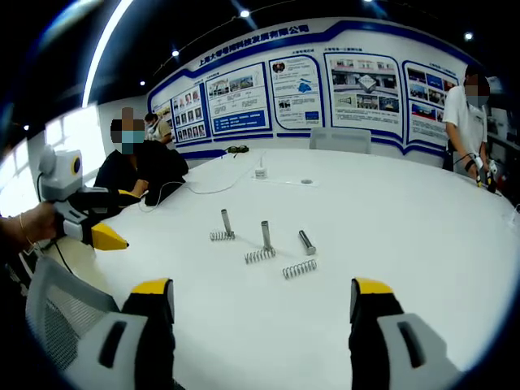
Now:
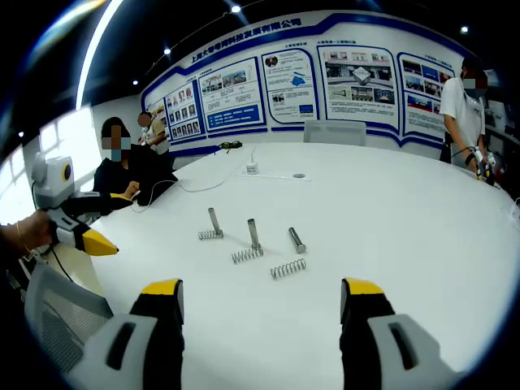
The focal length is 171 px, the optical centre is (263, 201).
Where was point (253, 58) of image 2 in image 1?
[260, 64]
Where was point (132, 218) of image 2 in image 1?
[140, 216]
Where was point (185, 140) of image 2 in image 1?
[191, 142]
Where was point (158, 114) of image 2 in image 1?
[164, 115]
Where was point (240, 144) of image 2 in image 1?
[246, 148]
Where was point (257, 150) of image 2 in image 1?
[266, 156]
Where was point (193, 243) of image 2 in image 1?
[204, 243]
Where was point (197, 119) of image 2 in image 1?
[202, 123]
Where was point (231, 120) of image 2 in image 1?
[237, 125]
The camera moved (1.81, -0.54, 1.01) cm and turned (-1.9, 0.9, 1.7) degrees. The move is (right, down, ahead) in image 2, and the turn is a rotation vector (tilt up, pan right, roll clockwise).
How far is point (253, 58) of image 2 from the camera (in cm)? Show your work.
In image 1: (260, 64)
Lens distortion: too large to triangulate
Depth: about 177.8 cm
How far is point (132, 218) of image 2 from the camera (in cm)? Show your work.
In image 1: (140, 216)
Lens distortion: too large to triangulate
Depth: about 44.8 cm
